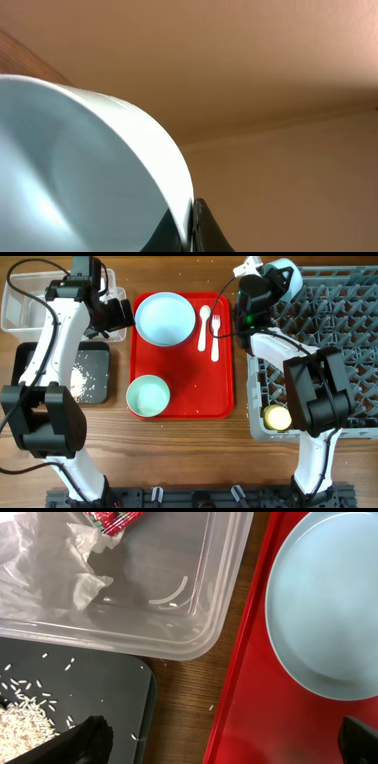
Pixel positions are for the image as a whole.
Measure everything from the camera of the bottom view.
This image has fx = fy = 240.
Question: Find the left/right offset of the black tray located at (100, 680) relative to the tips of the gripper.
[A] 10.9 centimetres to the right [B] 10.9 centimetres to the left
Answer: [B] 10.9 centimetres to the left

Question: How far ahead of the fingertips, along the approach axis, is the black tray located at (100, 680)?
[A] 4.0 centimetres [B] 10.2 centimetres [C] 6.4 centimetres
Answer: [B] 10.2 centimetres

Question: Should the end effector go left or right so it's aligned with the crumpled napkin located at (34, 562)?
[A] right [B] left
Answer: [B] left

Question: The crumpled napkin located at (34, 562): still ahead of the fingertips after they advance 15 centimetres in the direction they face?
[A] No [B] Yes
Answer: [A] No

